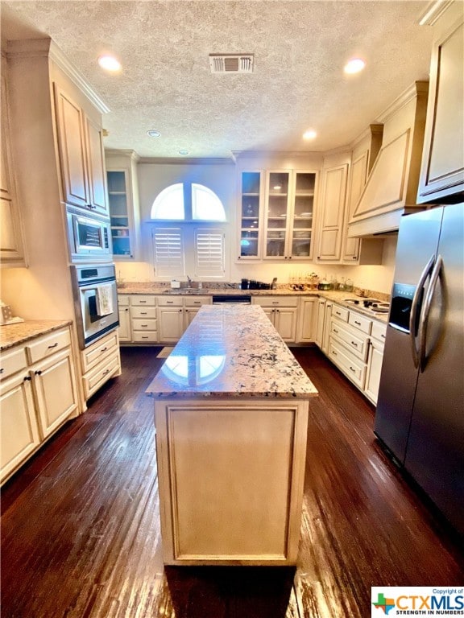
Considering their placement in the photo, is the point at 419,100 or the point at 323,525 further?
the point at 419,100

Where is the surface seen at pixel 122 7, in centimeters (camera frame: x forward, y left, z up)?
(151, 65, 180)

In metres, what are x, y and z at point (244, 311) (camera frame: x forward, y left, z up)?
(2.39, -0.12, -0.03)

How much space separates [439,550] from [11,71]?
404 cm

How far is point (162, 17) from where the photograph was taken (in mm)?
1570

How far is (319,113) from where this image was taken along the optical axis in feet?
8.70

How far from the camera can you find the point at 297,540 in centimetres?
116

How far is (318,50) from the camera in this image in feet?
5.94

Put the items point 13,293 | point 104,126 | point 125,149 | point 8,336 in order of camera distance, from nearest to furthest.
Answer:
point 8,336 < point 13,293 < point 104,126 < point 125,149

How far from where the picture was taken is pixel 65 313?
2.17 metres

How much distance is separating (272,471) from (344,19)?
2.61 meters

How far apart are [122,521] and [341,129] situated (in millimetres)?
4173

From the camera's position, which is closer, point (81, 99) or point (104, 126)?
point (81, 99)

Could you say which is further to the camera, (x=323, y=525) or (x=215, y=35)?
(x=215, y=35)

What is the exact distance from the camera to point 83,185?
229 centimetres

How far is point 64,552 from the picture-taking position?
125 centimetres

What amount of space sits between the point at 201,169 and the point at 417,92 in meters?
2.96

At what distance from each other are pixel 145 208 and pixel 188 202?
728mm

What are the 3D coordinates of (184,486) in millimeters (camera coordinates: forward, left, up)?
(1110, 211, -781)

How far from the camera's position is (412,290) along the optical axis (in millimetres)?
1650

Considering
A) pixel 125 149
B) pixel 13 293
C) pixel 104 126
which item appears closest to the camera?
pixel 13 293

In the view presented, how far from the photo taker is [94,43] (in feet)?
5.88

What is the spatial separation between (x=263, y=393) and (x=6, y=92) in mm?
2750
